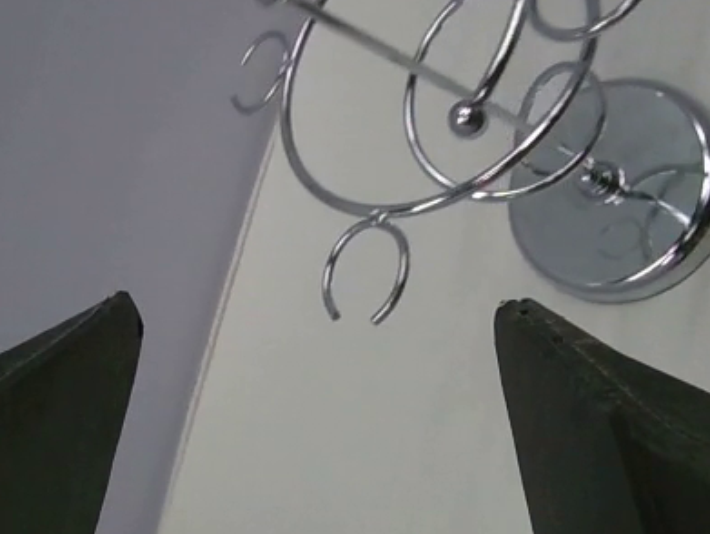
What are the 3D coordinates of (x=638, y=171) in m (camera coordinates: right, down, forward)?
(0.174, -0.059, 0.438)

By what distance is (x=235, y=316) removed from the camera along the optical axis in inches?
29.18

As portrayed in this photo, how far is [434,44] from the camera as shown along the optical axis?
1.992 ft

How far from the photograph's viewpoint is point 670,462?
7.1 cm

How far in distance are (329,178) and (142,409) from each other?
1.014ft

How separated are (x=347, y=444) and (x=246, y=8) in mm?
432

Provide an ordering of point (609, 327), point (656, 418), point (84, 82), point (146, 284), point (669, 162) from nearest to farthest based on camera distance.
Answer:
point (656, 418), point (669, 162), point (609, 327), point (84, 82), point (146, 284)

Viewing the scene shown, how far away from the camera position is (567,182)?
0.468 meters

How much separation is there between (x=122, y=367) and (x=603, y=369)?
0.099 m

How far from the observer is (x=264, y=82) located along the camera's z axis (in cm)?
73.7

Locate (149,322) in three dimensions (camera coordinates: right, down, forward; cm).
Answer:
(-20.8, 5.5, 71.8)

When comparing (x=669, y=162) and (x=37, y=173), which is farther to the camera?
(x=37, y=173)

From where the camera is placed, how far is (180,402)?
76.6cm

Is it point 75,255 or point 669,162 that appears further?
point 75,255

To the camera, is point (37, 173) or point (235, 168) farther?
point (235, 168)

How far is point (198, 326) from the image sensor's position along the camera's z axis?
2.487 ft

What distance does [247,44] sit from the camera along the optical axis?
71.2 cm

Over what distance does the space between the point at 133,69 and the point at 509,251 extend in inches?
14.84

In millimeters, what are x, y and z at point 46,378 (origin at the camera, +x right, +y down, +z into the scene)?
(-52, 19, 119)

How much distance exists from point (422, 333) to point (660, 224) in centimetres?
20.3

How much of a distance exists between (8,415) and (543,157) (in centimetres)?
43.2

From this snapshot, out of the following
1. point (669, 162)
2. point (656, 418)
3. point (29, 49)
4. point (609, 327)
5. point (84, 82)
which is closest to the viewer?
point (656, 418)

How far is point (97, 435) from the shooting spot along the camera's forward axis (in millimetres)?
142
